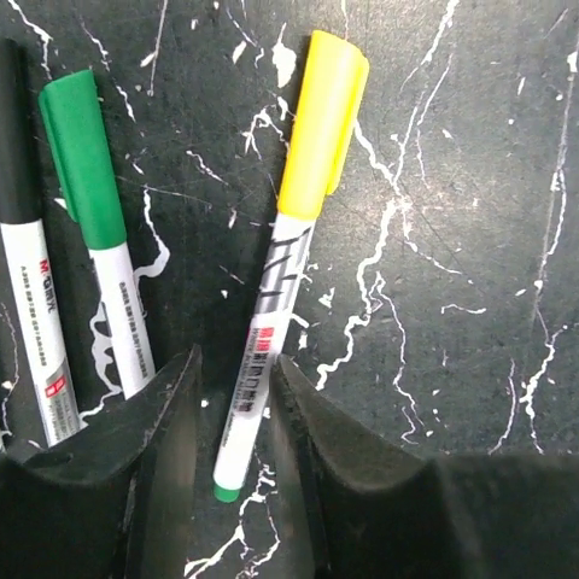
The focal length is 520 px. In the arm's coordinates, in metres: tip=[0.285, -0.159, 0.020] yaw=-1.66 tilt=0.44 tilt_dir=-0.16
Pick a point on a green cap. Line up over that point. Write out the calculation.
Green cap: pixel (70, 105)
Where the gripper would land: (233, 346)
Gap right in the image ≈ -0.035 m
Gap up in the image ≈ 0.069 m
Image right, in the arm's axes = (cos(yaw), sin(yaw)) = (cos(-1.66), sin(-1.66)) = (-0.089, -0.996)
Image up, in the arm's axes = (-sin(yaw), cos(yaw)) = (0.996, -0.089)
Move = gap right × image right + gap up × image up = -0.035 × (-0.089, -0.996) + 0.069 × (0.996, -0.089) = (0.072, 0.029) m
Goal = tip + move = (0.285, -0.159) + (0.072, 0.029) = (0.357, -0.130) m
Distance to move = √(0.072² + 0.029²) = 0.078 m
Lined up to begin with (within 0.02 m)? 0.078 ≥ 0.02, so no
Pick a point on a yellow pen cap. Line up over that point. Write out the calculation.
Yellow pen cap: pixel (337, 63)
Where the gripper would land: (233, 346)
Gap right in the image ≈ 0.023 m
Gap up in the image ≈ 0.077 m
Image right, in the arm's axes = (cos(yaw), sin(yaw)) = (cos(-1.66), sin(-1.66)) = (-0.089, -0.996)
Image up, in the arm's axes = (-sin(yaw), cos(yaw)) = (0.996, -0.089)
Move = gap right × image right + gap up × image up = 0.023 × (-0.089, -0.996) + 0.077 × (0.996, -0.089) = (0.075, -0.030) m
Goal = tip + move = (0.285, -0.159) + (0.075, -0.030) = (0.360, -0.189) m
Distance to move = √(0.075² + (-0.030)²) = 0.081 m
Lined up to begin with (within 0.02 m)? 0.081 ≥ 0.02, so no
